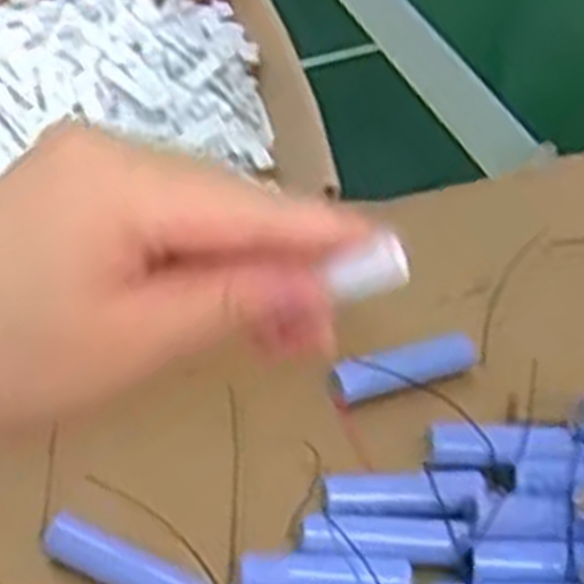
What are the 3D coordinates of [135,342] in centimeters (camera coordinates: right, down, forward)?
(-4.0, 1.3, 30.1)

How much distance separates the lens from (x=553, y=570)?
45.8 cm

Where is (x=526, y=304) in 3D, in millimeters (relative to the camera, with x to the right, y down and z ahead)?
(113, 6, 580)

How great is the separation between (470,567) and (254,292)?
20.9 cm

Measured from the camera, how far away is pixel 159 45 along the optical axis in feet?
2.040

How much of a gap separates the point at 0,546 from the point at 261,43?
11.82 inches

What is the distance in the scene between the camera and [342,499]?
478 mm

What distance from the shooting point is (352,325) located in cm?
56.9

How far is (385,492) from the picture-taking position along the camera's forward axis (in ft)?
1.577

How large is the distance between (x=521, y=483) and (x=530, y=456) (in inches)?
0.52

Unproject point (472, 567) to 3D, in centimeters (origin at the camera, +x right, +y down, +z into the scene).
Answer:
(6.9, 10.6, 46.2)

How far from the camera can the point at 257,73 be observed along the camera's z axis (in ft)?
2.062

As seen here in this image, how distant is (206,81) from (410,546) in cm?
27.2

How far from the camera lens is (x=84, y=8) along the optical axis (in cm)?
62.8

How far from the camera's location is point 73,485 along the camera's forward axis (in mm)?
483

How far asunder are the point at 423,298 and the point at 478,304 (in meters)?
0.027

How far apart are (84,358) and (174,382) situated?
21.5 cm

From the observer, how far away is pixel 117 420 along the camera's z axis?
1.643 feet
